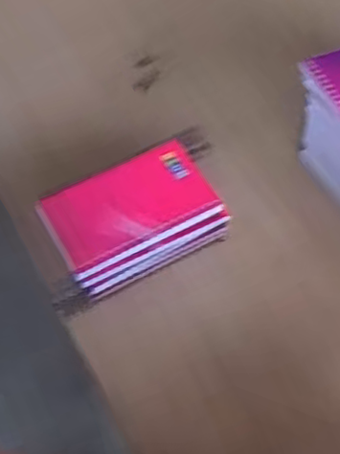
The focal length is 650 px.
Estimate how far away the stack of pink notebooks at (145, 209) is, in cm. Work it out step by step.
Endpoints: (60, 252), (206, 178)
Actual span ~ 13.7 cm
Span in pixels = sqrt((206 - 60)**2 + (252 - 178)**2) = 164 px
Depth = focal length * actual span / span in pixels = 650 * 13.7 / 164 = 54.3 cm
